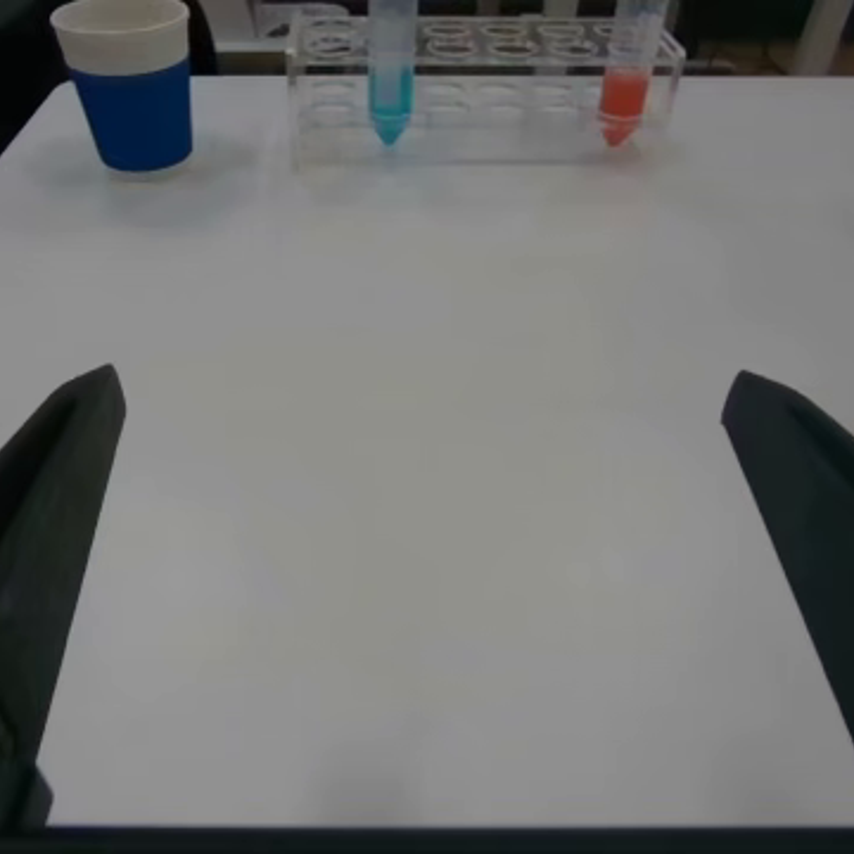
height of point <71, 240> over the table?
around 0.0 cm

